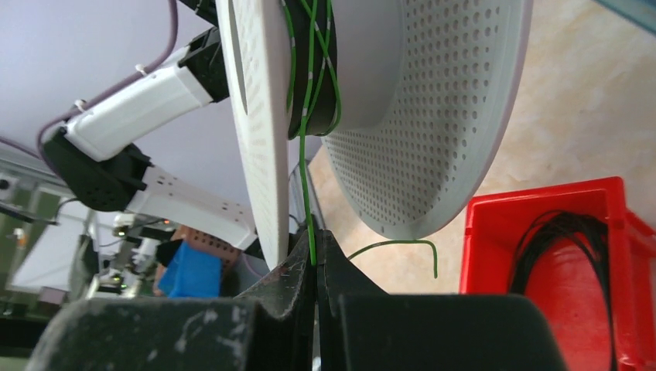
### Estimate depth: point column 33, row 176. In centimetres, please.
69

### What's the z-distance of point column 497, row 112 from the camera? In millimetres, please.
107

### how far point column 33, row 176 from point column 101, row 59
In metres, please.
0.29

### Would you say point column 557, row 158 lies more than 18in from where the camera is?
Nope.

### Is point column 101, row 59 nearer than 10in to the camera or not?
Nope.

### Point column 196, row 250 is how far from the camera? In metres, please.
0.90

